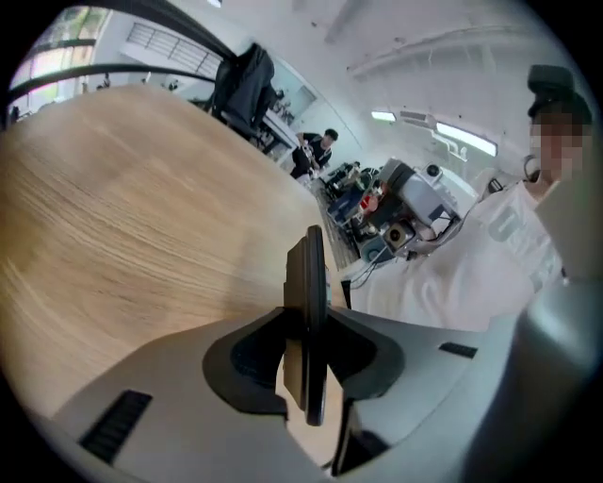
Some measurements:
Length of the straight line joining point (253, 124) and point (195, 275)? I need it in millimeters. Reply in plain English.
As the crow flies, point (253, 124) to point (195, 275) is 1359 millimeters.
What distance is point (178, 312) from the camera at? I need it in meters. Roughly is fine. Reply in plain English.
Seen from the camera, point (178, 312) lies at a depth of 0.10 meters.
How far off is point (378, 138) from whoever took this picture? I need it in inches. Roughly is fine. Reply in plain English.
The distance from the camera to point (378, 138) is 171 inches.
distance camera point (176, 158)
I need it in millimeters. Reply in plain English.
Relative to the camera, point (176, 158) sits at a depth of 182 millimeters.
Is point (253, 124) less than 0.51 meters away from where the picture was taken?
no
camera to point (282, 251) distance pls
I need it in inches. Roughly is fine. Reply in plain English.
The estimated depth of point (282, 251) from the camera is 11 inches.
